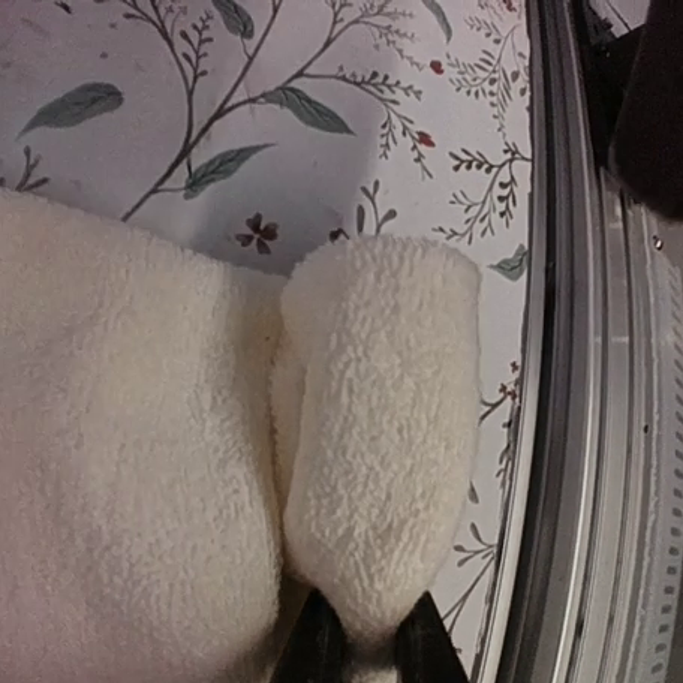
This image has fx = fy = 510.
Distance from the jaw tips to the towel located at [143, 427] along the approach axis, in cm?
0.6cm

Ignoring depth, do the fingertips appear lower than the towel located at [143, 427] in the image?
yes

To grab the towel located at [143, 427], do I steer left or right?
left

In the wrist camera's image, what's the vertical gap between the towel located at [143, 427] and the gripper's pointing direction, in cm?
up: 4.0cm

